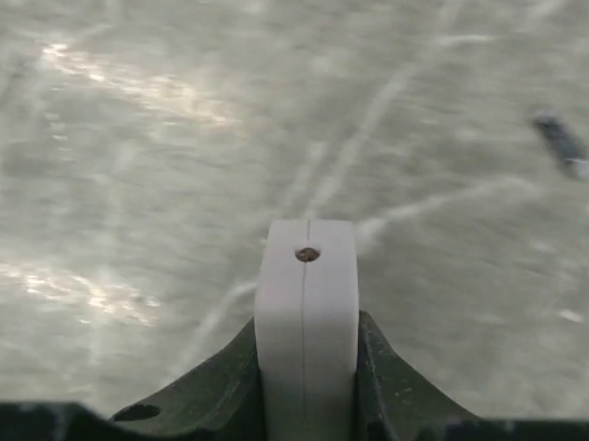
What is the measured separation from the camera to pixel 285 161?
0.233 m

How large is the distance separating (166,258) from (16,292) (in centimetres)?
6.3

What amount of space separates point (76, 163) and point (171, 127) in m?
0.042

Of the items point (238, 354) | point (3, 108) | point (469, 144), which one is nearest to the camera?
point (238, 354)

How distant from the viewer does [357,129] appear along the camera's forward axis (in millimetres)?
236

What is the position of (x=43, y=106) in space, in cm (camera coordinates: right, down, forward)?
(-10.2, -4.6, 22.1)

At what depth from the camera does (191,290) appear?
0.764 ft

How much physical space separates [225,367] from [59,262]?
0.500ft

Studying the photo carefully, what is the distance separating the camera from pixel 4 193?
0.728ft

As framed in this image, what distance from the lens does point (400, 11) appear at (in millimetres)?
234

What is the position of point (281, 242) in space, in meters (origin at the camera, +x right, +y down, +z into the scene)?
(-0.003, 0.005, 0.110)

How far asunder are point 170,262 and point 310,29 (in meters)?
0.120

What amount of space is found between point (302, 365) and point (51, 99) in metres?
0.177

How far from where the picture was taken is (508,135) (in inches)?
9.59

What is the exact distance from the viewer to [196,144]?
0.229 m

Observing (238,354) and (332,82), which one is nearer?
(238,354)

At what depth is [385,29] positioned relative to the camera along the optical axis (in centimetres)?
23.4

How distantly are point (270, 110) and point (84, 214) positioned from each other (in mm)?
92

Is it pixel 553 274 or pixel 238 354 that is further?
pixel 553 274

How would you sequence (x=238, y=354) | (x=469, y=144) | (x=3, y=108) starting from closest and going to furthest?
(x=238, y=354), (x=3, y=108), (x=469, y=144)

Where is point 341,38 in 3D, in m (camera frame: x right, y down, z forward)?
(0.021, -0.080, 0.232)

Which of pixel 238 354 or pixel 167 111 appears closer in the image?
pixel 238 354

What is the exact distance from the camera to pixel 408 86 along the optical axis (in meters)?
0.237
